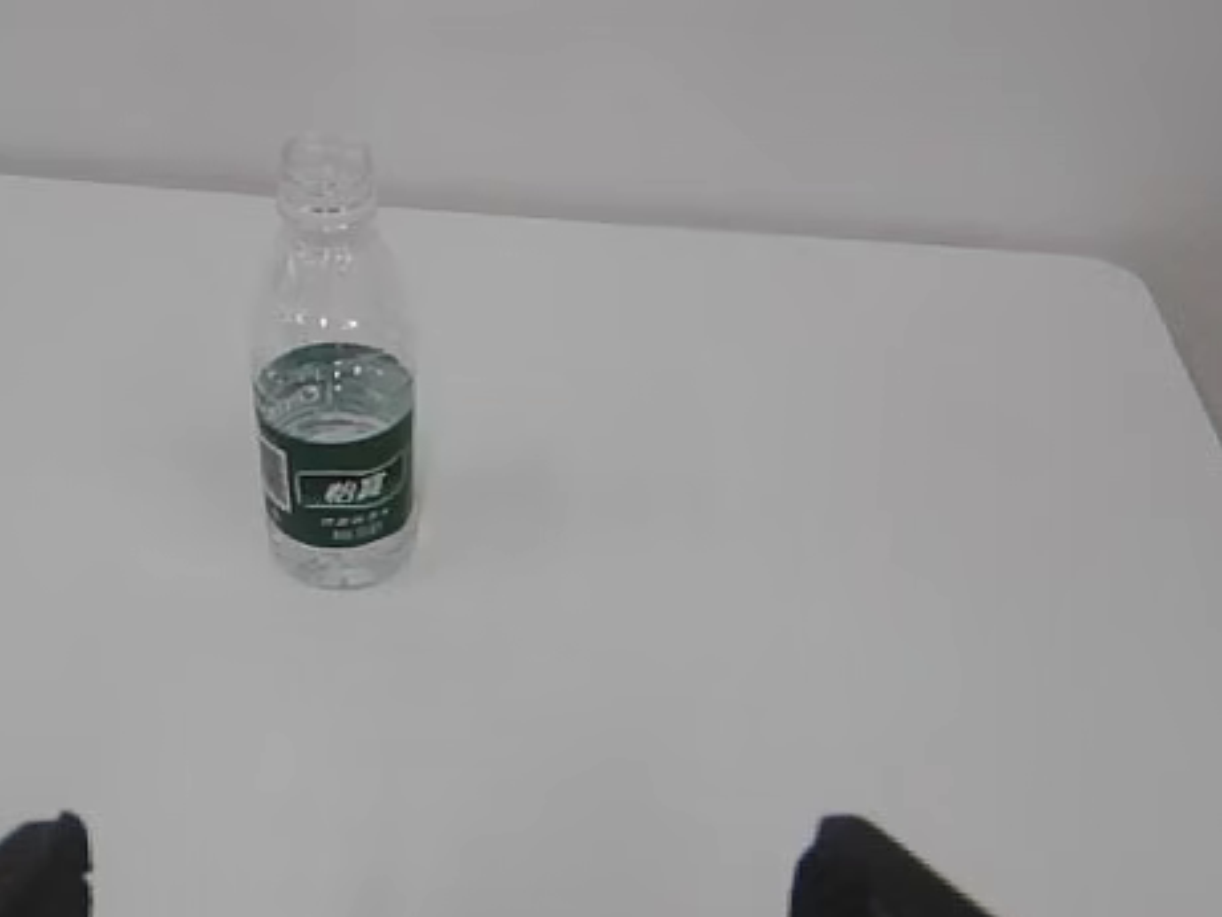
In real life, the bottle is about 7 inches long.
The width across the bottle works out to 2 inches.
